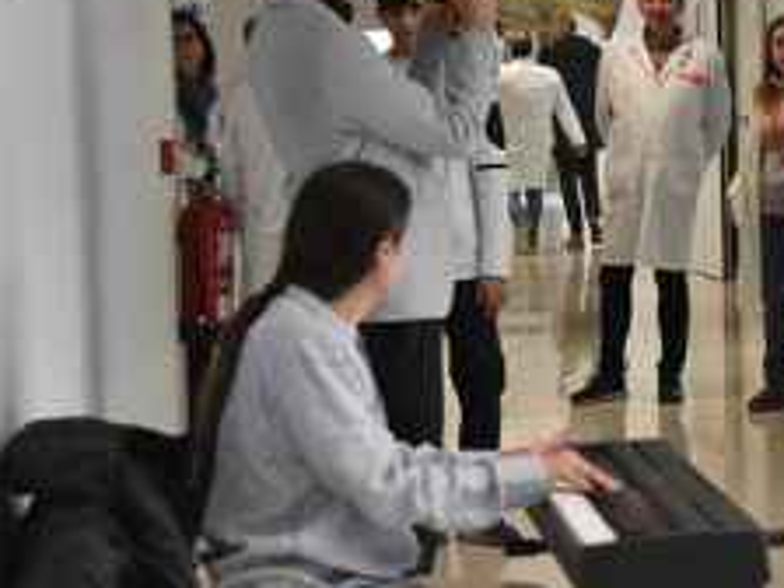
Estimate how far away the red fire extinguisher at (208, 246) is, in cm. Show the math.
Opposite edges: (204, 185), (204, 324)
True size ~ 31.7 cm
Size in pixels = 324 - 185 = 139 px
Focal length ~ 2440 px
Distance = focal length * true size / size in pixels = 2440 * 31.7 / 139 = 556.5 cm
